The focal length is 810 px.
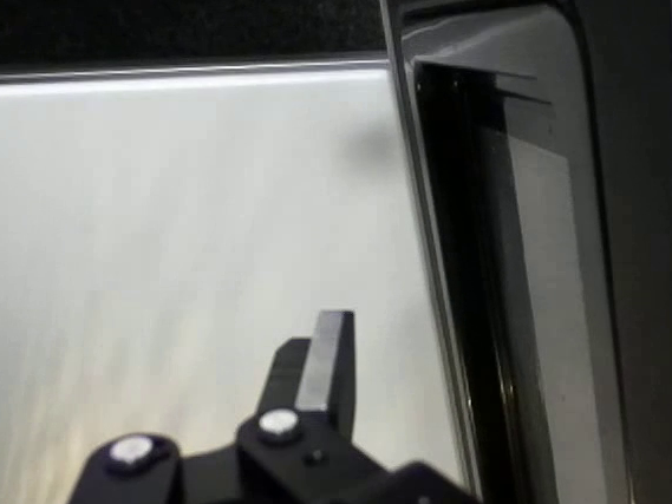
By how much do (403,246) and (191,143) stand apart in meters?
0.106

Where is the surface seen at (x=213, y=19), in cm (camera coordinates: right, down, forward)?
(-18.2, -35.2, 124.1)

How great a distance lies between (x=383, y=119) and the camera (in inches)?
14.34

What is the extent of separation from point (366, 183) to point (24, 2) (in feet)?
3.323

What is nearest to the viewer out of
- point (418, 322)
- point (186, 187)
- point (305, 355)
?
point (305, 355)

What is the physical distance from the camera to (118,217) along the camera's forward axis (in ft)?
1.196

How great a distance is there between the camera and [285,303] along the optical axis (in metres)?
0.381

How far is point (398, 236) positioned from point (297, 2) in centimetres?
94.8

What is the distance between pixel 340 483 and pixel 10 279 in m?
0.299

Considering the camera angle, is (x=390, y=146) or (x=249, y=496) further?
(x=390, y=146)

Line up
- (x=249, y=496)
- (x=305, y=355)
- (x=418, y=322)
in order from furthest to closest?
(x=418, y=322) → (x=305, y=355) → (x=249, y=496)

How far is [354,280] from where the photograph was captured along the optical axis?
0.382 metres

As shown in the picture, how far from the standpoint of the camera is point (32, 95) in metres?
0.349

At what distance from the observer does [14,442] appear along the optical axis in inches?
15.18

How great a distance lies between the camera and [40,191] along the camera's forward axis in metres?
0.359

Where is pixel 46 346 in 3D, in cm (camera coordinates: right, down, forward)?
(-12.8, 4.2, 37.6)

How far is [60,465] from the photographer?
390 millimetres

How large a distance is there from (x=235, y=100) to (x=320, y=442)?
0.263 m

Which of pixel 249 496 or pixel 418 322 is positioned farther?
pixel 418 322

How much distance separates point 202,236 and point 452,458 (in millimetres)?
169

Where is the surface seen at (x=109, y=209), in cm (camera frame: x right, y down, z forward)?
(-9.8, -1.9, 36.3)

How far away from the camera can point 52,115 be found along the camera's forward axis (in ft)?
1.152
